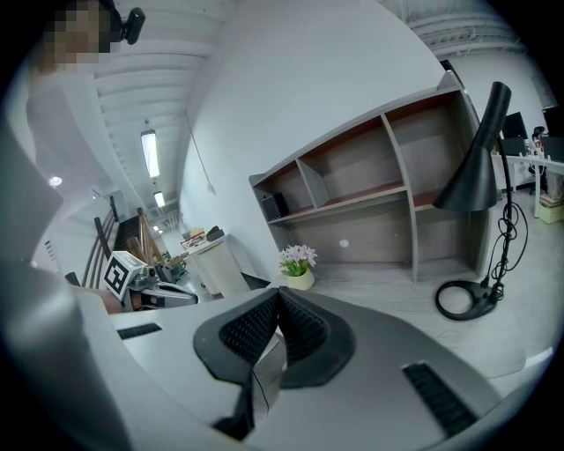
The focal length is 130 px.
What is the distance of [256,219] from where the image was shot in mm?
1102

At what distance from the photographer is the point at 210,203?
5.650 feet

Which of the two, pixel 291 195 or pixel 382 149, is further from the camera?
pixel 291 195

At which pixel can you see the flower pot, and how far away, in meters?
(298, 265), 0.580 meters

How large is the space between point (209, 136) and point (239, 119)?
57.2 cm

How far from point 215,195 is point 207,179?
243 millimetres

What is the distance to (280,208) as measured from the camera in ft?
2.185

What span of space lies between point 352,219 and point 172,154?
3323 mm

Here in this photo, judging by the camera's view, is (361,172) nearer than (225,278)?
Yes

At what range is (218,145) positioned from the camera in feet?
3.439

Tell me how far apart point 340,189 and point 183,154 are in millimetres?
2630

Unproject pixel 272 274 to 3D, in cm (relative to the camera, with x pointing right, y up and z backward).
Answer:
(-10.3, -52.2, -133.1)

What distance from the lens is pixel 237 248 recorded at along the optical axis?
1679 mm

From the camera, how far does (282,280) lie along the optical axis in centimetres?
73.8

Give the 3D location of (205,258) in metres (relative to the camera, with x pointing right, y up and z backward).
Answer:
(-0.751, -0.336, -1.176)

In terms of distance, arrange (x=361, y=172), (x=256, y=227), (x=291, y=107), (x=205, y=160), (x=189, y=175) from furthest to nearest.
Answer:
(x=189, y=175)
(x=205, y=160)
(x=256, y=227)
(x=291, y=107)
(x=361, y=172)

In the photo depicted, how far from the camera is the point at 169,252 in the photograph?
3.919 meters

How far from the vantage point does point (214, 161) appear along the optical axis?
1.204m
